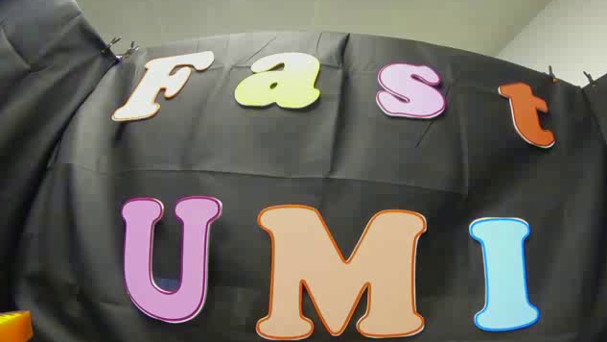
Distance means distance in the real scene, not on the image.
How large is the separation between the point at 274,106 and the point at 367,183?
14.38 inches

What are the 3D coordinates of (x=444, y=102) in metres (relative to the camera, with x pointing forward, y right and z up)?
(0.911, 0.436, 0.273)

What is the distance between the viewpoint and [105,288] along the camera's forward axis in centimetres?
57.5

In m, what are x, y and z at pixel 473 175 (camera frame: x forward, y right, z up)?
(0.748, 0.454, 0.005)

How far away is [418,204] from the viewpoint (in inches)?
28.45

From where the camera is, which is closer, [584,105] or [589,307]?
[589,307]

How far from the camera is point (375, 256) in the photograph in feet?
2.16

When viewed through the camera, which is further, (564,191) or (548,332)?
(564,191)

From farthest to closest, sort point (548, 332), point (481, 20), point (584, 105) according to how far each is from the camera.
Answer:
point (481, 20)
point (584, 105)
point (548, 332)

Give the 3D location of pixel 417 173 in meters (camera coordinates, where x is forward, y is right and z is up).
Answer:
(0.773, 0.296, 0.000)

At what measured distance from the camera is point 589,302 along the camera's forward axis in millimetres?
475

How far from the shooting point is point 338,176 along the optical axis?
782mm

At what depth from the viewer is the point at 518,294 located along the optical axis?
0.54m

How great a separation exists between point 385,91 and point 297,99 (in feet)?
0.93

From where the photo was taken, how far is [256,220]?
0.72 metres

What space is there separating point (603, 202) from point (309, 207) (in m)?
0.92

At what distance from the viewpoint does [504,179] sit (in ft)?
2.41

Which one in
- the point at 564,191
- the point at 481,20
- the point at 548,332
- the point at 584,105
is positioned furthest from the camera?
the point at 481,20

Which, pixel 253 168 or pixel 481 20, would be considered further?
pixel 481 20

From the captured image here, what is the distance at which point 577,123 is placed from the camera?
2.749ft

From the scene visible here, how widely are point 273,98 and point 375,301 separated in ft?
2.23

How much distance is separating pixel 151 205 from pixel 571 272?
42.62 inches

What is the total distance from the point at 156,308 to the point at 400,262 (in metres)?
0.58
